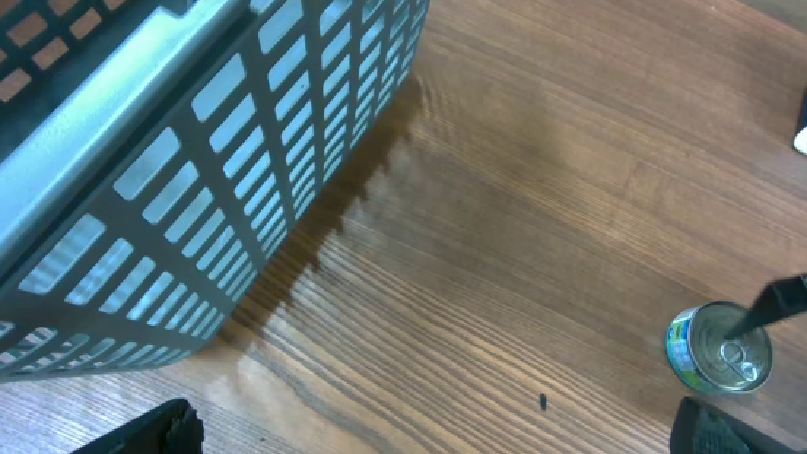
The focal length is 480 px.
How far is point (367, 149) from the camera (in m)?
0.431
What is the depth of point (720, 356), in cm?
36.5
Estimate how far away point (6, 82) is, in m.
0.361
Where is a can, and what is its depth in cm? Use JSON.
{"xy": [720, 365], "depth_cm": 36.3}
